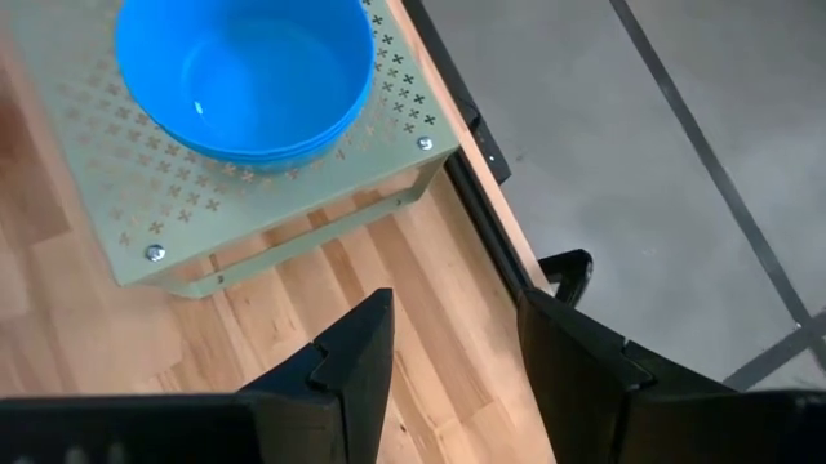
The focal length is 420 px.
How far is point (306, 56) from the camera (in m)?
0.246
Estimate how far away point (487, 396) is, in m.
0.386
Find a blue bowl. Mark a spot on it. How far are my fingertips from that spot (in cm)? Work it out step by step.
Where the fingertips would meet: at (459, 303), depth ≈ 10.9 cm
Blue bowl: at (248, 70), depth ≈ 24.3 cm
Forward = object depth - fingertip depth = 24.3 - 10.9 = 13.4 cm
Right of the fingertips ≈ -11.1 cm
Down from the fingertips ≈ -11.4 cm
Distance = sqrt(forward^2 + right^2 + down^2) = sqrt(13.4^2 + (-11.1)^2 + (-11.4)^2) = 20.8 cm
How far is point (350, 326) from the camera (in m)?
0.080
